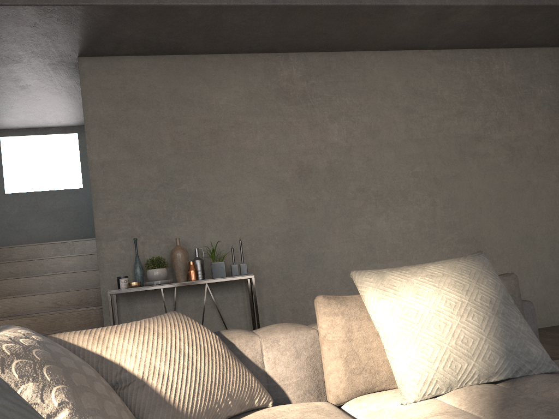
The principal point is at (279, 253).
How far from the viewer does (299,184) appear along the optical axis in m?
4.24

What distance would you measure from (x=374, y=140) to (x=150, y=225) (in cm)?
214

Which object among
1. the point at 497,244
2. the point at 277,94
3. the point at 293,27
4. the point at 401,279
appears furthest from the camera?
the point at 497,244

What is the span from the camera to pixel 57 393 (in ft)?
2.91

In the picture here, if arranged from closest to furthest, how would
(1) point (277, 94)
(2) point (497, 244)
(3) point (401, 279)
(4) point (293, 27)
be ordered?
(3) point (401, 279)
(4) point (293, 27)
(1) point (277, 94)
(2) point (497, 244)

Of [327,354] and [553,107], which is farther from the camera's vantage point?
[553,107]

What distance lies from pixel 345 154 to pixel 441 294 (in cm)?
297

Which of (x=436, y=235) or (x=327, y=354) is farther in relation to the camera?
(x=436, y=235)

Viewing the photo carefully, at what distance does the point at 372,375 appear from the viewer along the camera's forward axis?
64.0 inches

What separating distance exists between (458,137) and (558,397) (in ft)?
12.3

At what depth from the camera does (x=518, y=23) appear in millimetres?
4268

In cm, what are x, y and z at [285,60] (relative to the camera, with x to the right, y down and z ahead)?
(6, -172, 430)

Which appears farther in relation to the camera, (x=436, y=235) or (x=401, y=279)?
(x=436, y=235)

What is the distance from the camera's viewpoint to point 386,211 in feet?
14.4

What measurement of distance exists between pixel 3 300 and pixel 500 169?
15.5 ft

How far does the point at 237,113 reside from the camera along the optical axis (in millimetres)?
4175

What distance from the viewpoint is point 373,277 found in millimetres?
1643

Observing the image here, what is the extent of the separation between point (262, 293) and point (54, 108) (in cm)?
294

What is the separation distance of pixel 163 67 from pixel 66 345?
3367 millimetres

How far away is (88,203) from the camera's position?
548 centimetres

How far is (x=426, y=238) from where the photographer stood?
4.44 m

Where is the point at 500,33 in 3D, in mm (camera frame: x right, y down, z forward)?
(2029, -2019, 4420)

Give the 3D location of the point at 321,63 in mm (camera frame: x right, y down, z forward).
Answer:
(378, -1726, 4363)
